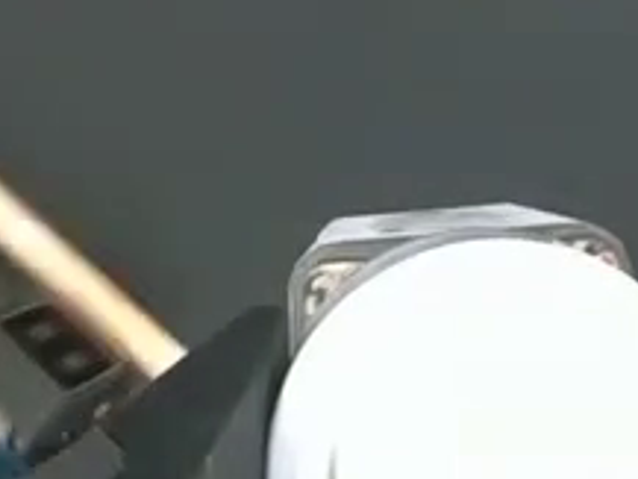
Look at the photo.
checking depth order, the spot at pixel column 480, row 412 or the spot at pixel column 183, row 74 nearer the camera?
=> spot at pixel column 480, row 412
Quick check: how far is the spot at pixel column 392, row 24 from the spot at pixel column 19, row 148 (centimetres)? Digits only.
=> 17
Identify whichever of the spot at pixel column 539, row 392 and the spot at pixel column 189, row 154 lies farther from the camera.
=> spot at pixel column 189, row 154
